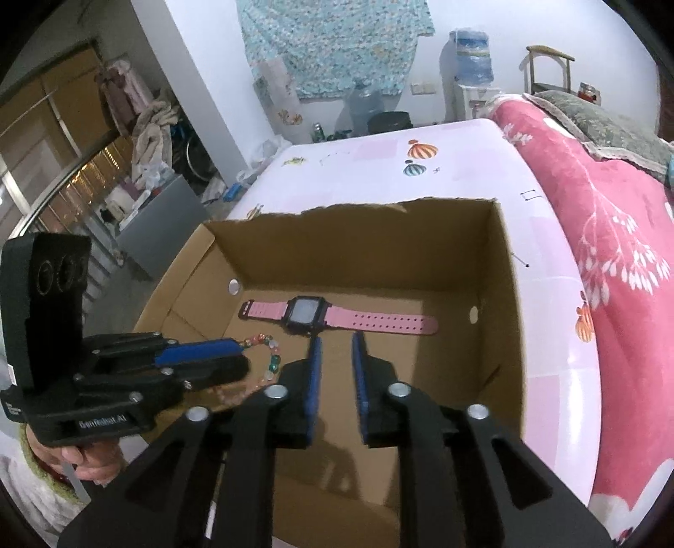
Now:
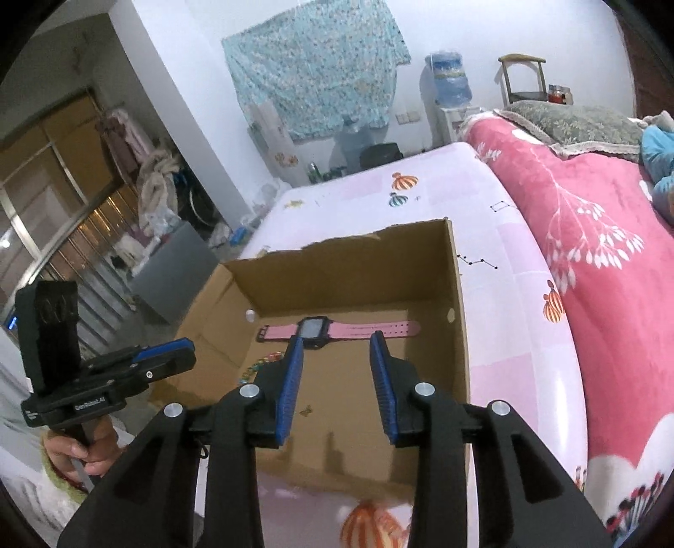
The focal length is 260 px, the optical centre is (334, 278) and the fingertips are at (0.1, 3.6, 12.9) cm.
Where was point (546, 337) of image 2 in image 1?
[574, 358]
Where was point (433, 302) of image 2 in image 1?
[454, 295]
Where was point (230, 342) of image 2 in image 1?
[208, 316]
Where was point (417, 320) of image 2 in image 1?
[434, 316]
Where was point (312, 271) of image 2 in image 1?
[312, 241]
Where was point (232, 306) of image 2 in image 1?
[213, 274]
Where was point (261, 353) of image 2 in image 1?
[243, 333]
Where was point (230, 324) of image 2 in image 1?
[210, 294]
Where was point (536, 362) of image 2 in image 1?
[562, 385]
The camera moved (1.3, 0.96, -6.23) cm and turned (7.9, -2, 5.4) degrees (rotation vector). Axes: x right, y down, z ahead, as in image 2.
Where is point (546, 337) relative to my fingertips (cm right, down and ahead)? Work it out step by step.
Same point in image 1: (574, 358)
Lens distortion: too large to triangulate
Depth by eye ~ 19.0 cm
Right of the camera ~ 21.3 cm
Down from the camera ~ 5.9 cm
From the fingertips = (right, down, depth) - fingertips = (21.3, 5.9, 19.0) - (0.1, 3.6, 12.9) = (21.2, 2.3, 6.1) cm
If I closed now, would that point be between the fingertips? no
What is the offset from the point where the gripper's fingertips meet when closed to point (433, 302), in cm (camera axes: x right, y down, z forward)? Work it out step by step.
Same point in image 1: (454, 295)
Lens distortion: too large to triangulate
Depth by eye ~ 29.9 cm
Right of the camera ~ 12.1 cm
Down from the camera ~ 2.8 cm
From the fingertips = (right, down, depth) - fingertips = (12.1, 2.8, 29.9) - (0.1, 3.6, 12.9) = (12.0, -0.8, 17.0) cm
If I closed now, would that point be between the fingertips? no
